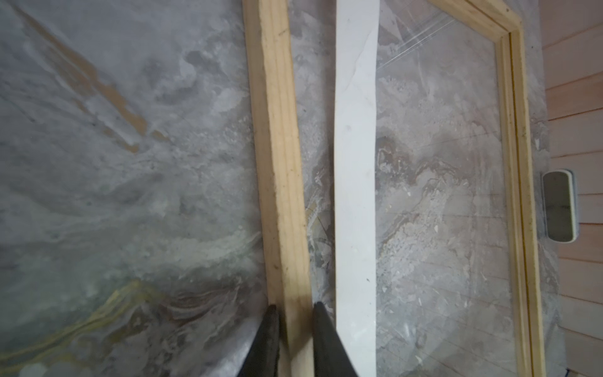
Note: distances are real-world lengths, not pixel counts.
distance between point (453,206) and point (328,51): 17 cm
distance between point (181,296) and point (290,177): 7 cm
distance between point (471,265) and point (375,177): 16 cm
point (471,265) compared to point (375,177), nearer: Point (375,177)
